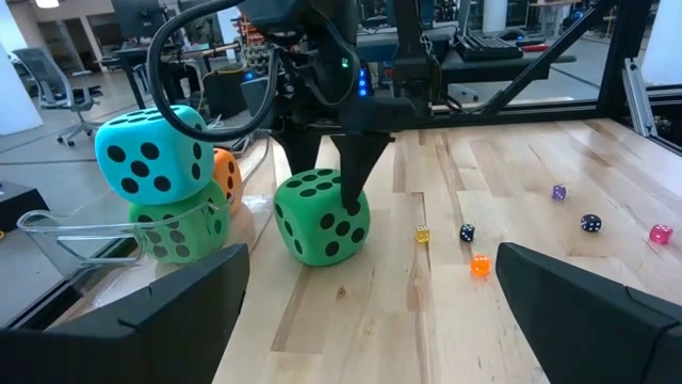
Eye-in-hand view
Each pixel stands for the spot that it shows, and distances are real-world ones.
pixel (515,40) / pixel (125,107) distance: 4.89 metres
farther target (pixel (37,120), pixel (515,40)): pixel (37,120)
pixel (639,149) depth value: 0.52 metres
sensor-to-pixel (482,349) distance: 0.26 metres
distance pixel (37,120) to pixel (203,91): 2.32 metres
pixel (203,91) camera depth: 4.42 metres
